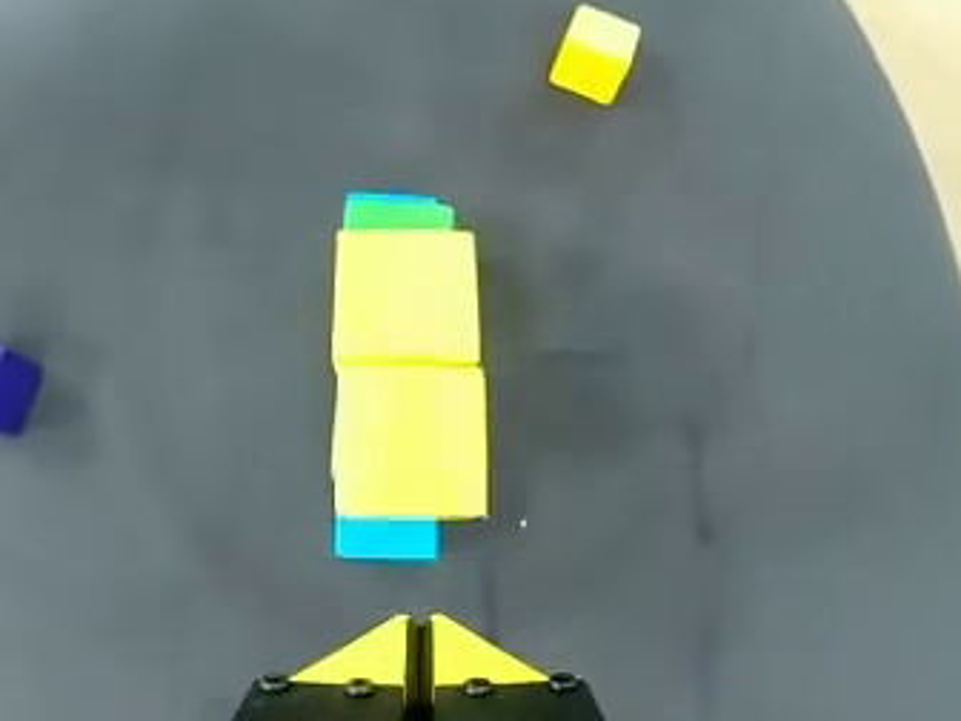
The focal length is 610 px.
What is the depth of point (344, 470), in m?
0.114
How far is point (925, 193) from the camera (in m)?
0.263
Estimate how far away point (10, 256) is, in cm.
20.9
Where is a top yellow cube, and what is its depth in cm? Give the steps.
Position in the image: (407, 287)
Endpoints: (336, 298), (476, 298)
Apparent span = 476 − 336 = 140 px
Real span ≈ 2.9 cm
Depth = focal length × real span ÷ apparent span = 610 × 2.9 ÷ 140 = 12.6 cm
